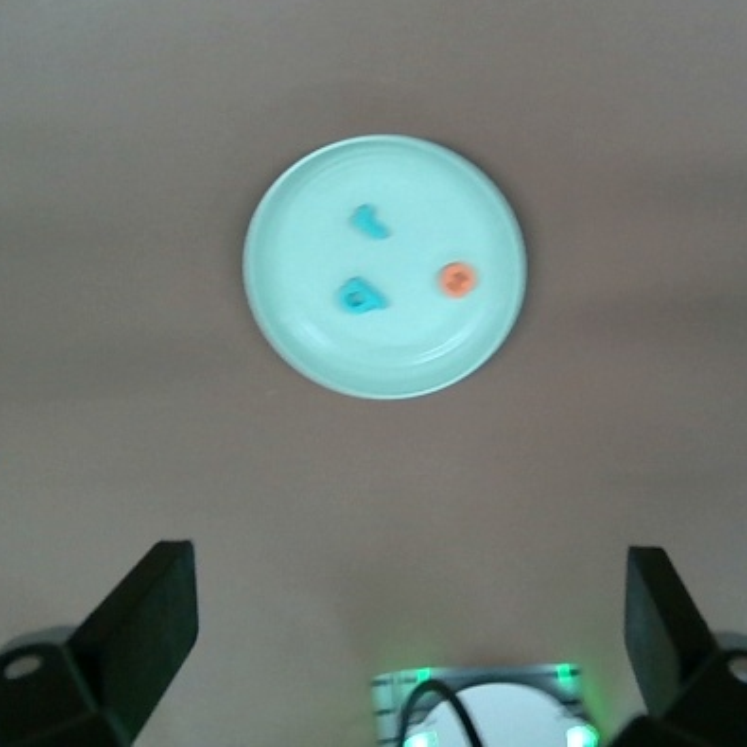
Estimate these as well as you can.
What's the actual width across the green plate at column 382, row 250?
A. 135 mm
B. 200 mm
B. 200 mm
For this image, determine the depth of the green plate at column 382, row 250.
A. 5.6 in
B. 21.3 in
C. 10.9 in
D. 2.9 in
B. 21.3 in
